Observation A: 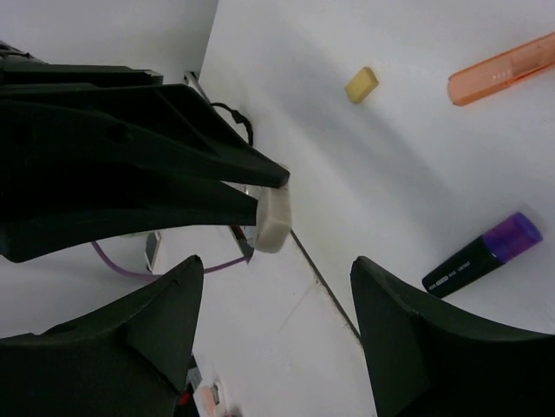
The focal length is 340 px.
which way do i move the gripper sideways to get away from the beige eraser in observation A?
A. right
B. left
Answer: B.
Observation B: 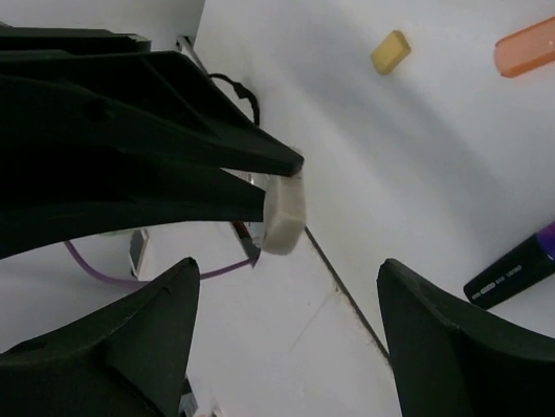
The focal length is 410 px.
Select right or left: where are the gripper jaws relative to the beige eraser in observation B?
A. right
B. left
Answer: B.
